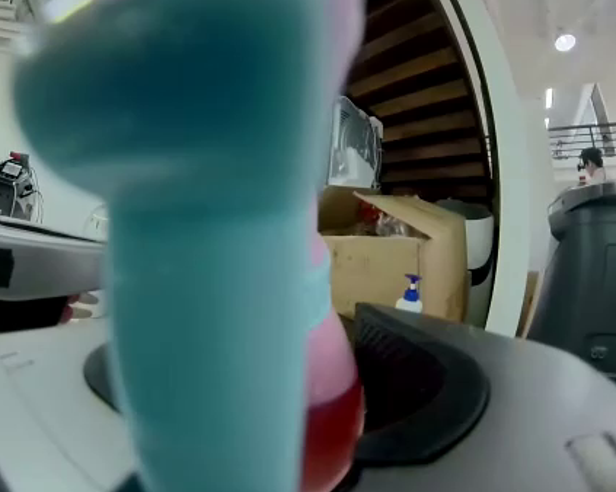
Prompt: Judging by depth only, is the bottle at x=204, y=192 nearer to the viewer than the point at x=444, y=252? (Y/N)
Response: Y

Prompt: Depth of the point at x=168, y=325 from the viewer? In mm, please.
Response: About 46 millimetres from the camera.

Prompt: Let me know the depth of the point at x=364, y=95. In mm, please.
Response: It's about 1704 millimetres away.

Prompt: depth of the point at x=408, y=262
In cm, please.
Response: About 55.4 centimetres.

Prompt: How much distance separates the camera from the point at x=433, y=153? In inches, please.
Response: Approximately 73.5 inches.

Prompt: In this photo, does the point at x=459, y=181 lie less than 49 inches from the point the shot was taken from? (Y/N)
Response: N

